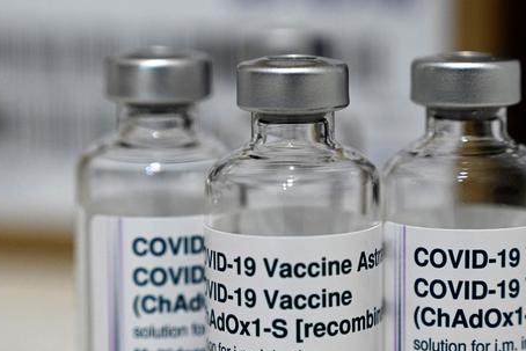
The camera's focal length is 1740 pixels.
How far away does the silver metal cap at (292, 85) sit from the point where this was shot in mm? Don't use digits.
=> Three hundred twenty-three millimetres.
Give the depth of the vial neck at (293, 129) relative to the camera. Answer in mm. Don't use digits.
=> Three hundred thirty-seven millimetres.
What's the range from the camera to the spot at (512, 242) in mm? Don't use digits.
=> Three hundred thirty-six millimetres.
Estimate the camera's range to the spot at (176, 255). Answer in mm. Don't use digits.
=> Three hundred fifty-three millimetres.
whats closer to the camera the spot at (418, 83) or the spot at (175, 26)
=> The spot at (418, 83).
